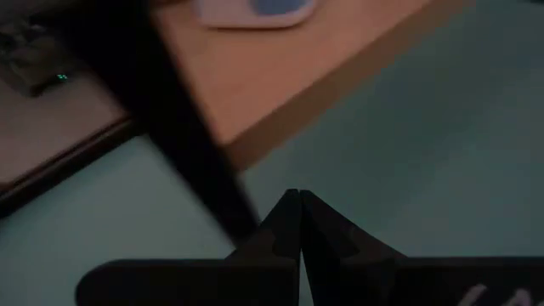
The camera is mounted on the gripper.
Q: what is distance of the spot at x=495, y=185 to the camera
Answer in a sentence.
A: The spot at x=495, y=185 sits 19.0 centimetres from the camera.
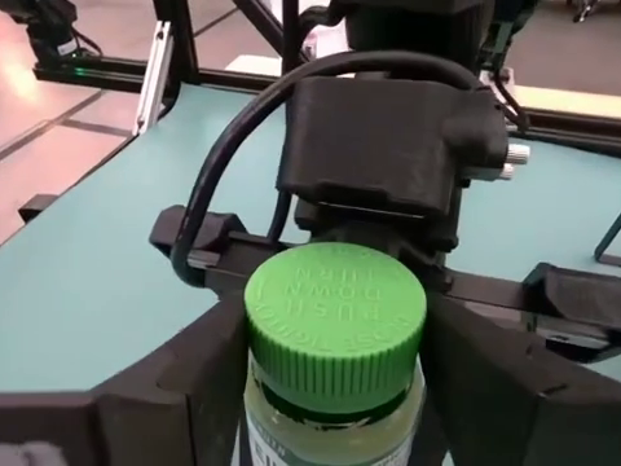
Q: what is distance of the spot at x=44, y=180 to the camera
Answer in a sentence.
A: The spot at x=44, y=180 sits 182.8 centimetres from the camera.
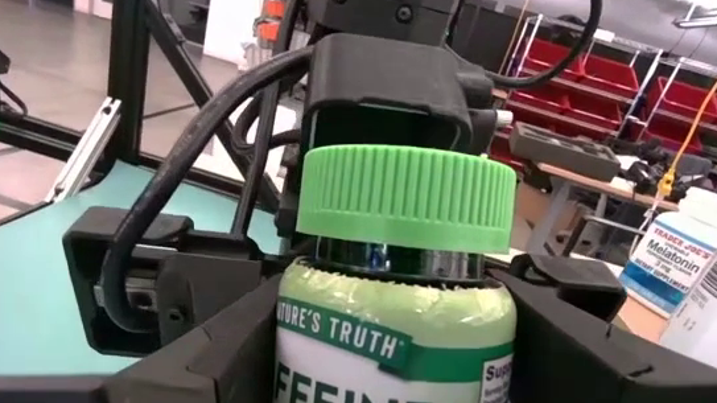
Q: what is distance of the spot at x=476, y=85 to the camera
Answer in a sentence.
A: The spot at x=476, y=85 sits 12.8 centimetres from the camera.
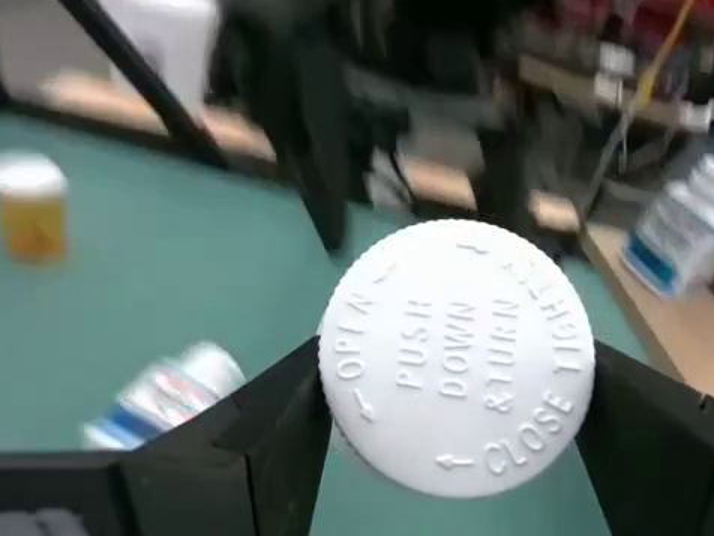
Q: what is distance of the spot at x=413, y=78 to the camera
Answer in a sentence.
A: The spot at x=413, y=78 sits 21.0 centimetres from the camera.
